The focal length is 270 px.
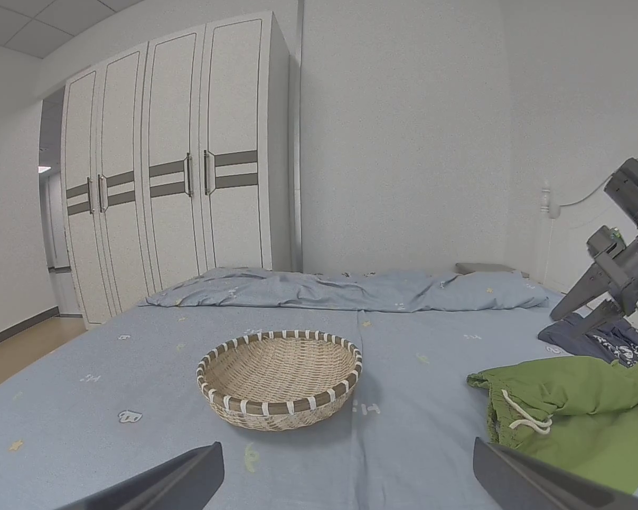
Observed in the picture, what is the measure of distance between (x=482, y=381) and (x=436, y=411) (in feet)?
0.34

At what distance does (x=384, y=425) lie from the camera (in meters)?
0.35

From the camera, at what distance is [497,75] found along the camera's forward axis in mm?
1666

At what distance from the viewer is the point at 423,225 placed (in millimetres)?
1889

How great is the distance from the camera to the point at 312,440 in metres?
0.33

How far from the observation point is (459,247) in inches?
73.55

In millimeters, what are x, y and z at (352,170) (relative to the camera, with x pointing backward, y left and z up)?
(-1910, -221, 593)

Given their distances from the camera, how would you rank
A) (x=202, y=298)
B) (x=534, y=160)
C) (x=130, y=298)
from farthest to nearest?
(x=130, y=298) > (x=534, y=160) > (x=202, y=298)

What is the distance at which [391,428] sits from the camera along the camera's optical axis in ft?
1.12

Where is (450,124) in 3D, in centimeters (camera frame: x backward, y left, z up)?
(-178.5, -90.3, 97.3)

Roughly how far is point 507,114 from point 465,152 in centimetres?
49.5

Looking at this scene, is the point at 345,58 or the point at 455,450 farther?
the point at 345,58

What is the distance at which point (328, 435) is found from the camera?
33.7 cm

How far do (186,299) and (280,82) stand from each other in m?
1.42

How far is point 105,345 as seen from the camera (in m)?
0.66

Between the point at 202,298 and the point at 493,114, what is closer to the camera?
the point at 202,298

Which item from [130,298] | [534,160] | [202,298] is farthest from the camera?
[130,298]

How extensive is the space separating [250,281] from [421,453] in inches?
35.87

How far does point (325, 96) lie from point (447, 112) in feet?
2.83

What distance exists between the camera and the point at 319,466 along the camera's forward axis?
28.0cm

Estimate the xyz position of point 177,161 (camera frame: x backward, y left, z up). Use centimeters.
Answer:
(-148.3, 80.2, 54.8)

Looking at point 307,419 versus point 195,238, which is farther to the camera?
point 195,238

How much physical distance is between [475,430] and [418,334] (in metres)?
0.37
